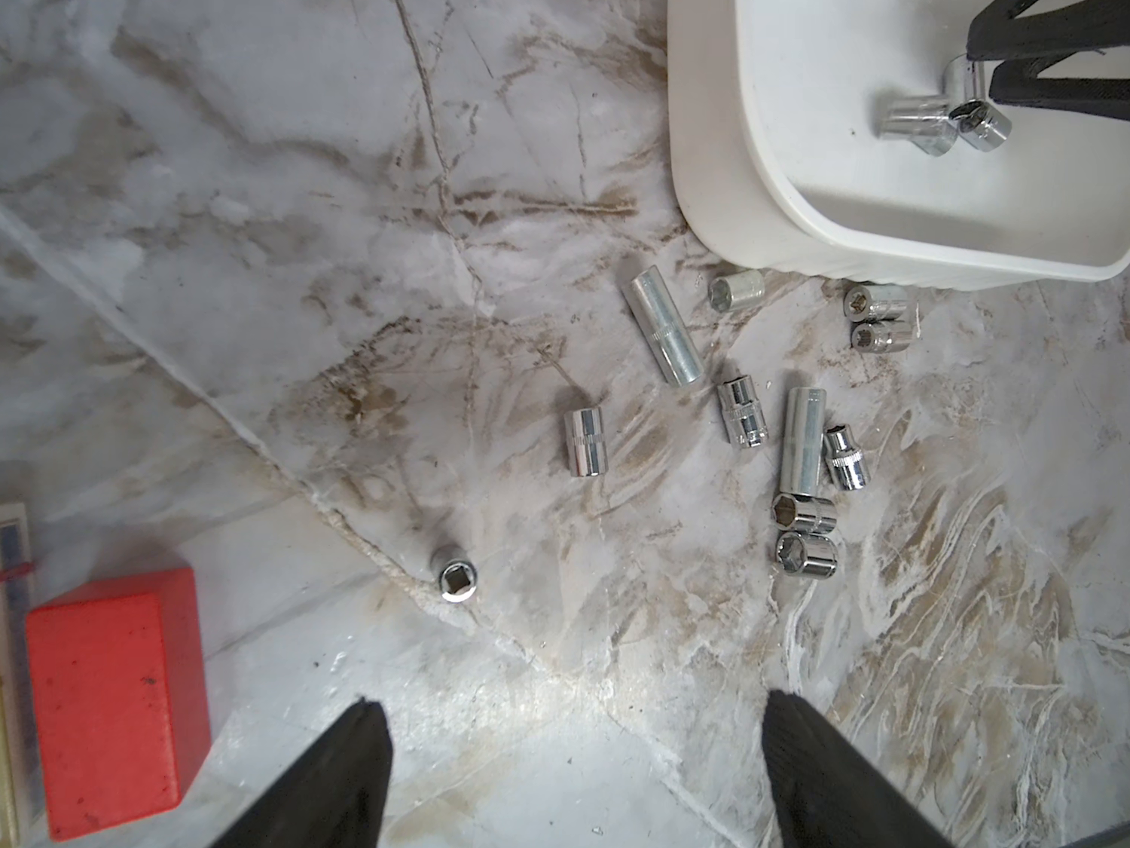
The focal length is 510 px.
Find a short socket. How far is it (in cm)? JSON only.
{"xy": [744, 420], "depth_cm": 22.4}
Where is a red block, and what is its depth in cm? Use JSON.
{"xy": [116, 658], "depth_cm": 13.5}
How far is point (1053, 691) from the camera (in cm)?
32.5
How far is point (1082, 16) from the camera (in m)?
0.174
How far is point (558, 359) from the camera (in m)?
0.208
